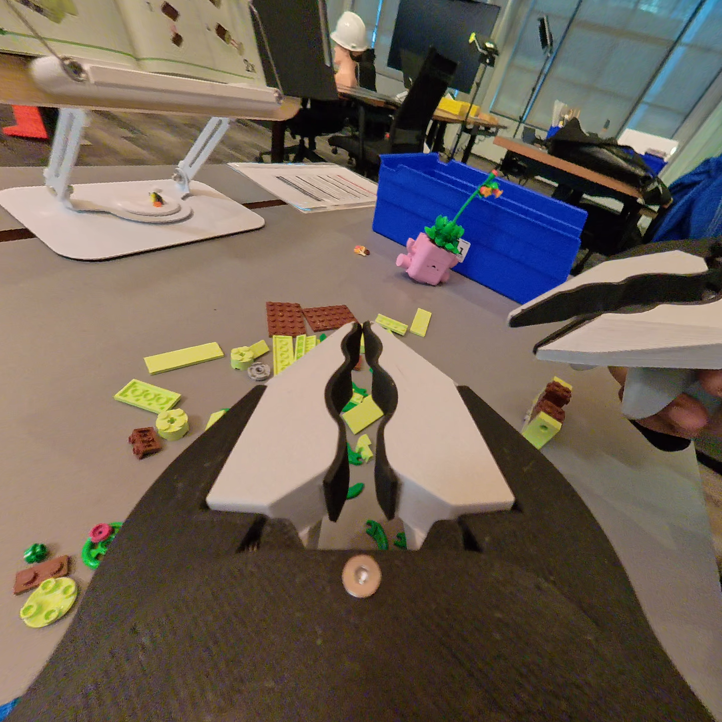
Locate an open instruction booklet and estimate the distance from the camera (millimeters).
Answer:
[120,18], 230 millimeters

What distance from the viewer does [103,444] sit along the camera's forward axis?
183 mm

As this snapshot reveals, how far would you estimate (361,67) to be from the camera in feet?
10.396

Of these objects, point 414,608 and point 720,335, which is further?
point 720,335

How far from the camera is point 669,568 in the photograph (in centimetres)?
20.7

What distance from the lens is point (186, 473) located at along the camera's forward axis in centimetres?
7.1

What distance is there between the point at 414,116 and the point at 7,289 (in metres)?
2.305

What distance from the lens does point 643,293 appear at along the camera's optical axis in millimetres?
149

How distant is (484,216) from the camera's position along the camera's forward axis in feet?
1.325

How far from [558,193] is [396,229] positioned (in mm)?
1440

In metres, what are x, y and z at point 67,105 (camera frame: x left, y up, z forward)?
(0.196, 0.172, 0.218)

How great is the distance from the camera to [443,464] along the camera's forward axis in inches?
2.85

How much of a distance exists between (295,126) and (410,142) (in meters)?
0.945

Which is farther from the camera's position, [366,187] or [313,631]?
[366,187]

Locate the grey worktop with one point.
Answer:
[66, 305]

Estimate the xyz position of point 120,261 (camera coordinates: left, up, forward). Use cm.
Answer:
(22.3, 9.3, 30.3)

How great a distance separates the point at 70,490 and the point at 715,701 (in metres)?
0.339

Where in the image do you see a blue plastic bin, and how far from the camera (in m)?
[503,230], 0.399 m

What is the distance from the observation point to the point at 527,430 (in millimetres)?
246

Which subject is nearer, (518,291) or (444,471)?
(444,471)
